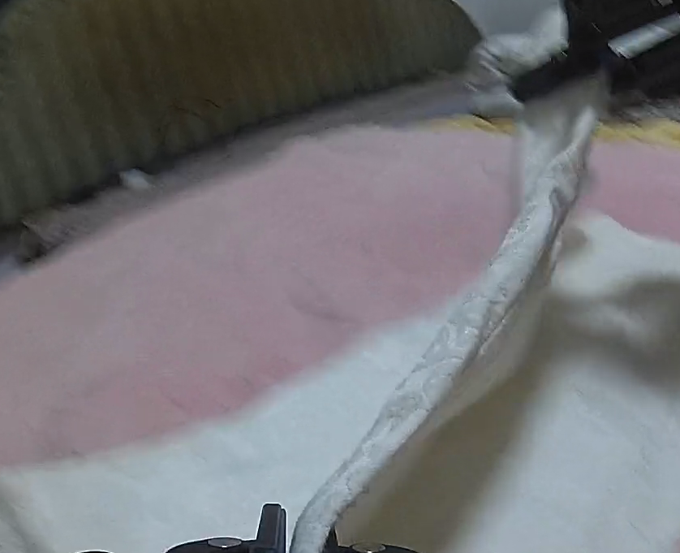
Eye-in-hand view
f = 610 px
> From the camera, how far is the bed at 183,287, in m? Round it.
0.48 m
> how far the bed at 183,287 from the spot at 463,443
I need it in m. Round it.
0.31 m
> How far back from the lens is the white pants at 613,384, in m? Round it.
0.24 m
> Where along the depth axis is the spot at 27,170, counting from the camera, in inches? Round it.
50 in
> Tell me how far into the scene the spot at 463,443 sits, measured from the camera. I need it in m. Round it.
0.23 m
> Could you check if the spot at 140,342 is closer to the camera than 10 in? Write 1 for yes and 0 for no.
0
